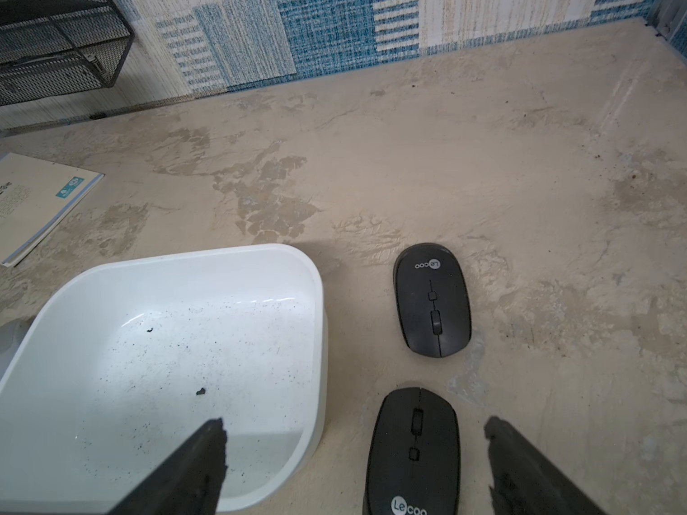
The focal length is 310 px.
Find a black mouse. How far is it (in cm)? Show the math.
Position in the image: (413, 465)
Endpoints: (368, 462), (459, 467)
Span in the image = sqrt((459 - 368)^2 + (467 - 462)^2) = 91 px
Physical span ≈ 5.8 cm
Depth = focal length * physical span / span in the image = 310 * 5.8 / 91 = 19.8 cm
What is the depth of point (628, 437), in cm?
20.5
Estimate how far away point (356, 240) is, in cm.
32.7
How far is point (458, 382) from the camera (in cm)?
24.0
